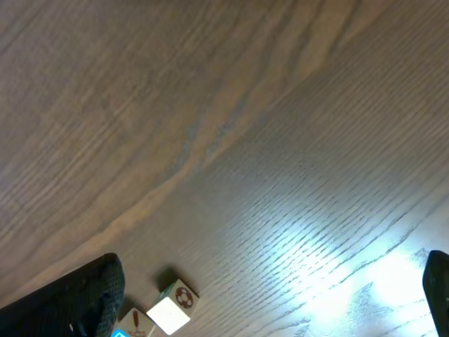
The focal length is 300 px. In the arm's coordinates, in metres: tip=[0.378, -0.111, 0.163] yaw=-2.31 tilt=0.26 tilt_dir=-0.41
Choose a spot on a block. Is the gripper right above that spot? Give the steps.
Block: at (171, 312)
Going straight down, the gripper lands at: (285, 170)
Error right in the image ~ -0.101 m
Error up in the image ~ -0.128 m
Image right, in the arm's axes = (cos(yaw), sin(yaw)) = (cos(-2.31), sin(-2.31)) = (-0.674, -0.739)
Image up, in the arm's axes = (-sin(yaw), cos(yaw)) = (0.739, -0.674)
Move = error right * image right + error up * image up = -0.101 * (-0.674, -0.739) + (-0.128) * (0.739, -0.674) = (-0.027, 0.161) m
Goal = tip + move = (0.378, -0.111) + (-0.027, 0.161) = (0.351, 0.050) m
Distance to move = sqrt((-0.027)**2 + 0.161**2) = 0.163 m
Lined up (within 0.02 m)? 0.163 >= 0.02, so no
